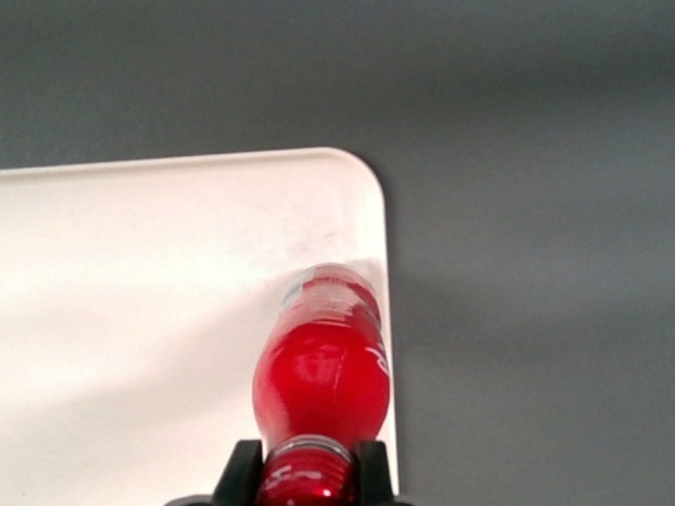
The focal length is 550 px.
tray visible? Yes
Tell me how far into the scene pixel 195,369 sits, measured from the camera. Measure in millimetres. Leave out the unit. 339
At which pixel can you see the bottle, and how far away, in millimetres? 321,369, 171 mm
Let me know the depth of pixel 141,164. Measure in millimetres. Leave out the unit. 323
